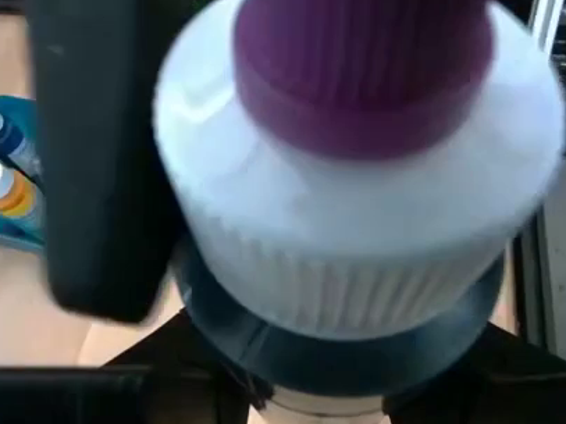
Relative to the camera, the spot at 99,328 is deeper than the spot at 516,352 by 30.3 centimetres.
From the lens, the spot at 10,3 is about 55.2 centimetres away.
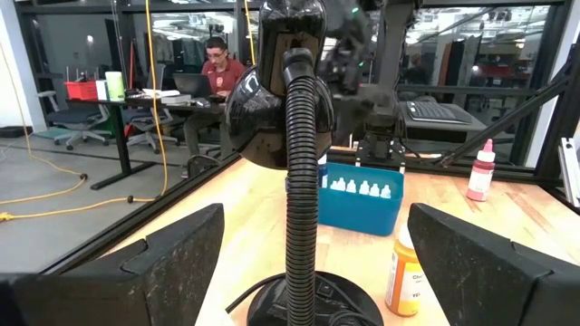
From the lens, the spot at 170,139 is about 366.4 centimetres away.
